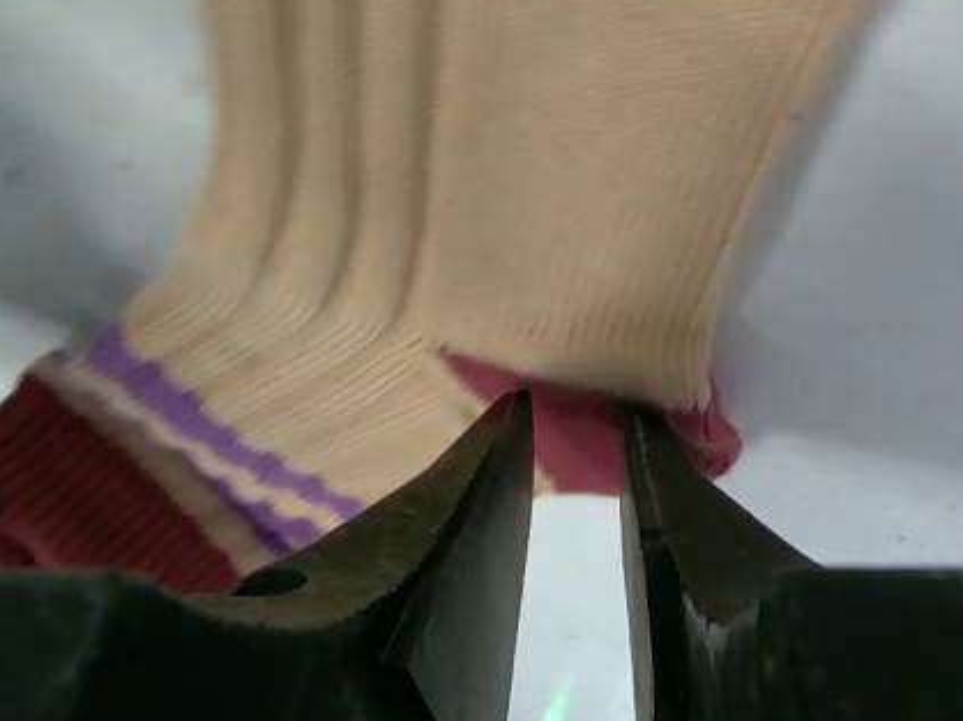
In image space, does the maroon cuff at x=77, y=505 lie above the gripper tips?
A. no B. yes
A. no
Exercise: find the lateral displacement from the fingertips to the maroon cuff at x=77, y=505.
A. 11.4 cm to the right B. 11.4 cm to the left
B. 11.4 cm to the left
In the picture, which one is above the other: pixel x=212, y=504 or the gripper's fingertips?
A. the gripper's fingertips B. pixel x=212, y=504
A. the gripper's fingertips
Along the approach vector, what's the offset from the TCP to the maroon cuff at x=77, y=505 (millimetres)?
11 mm.
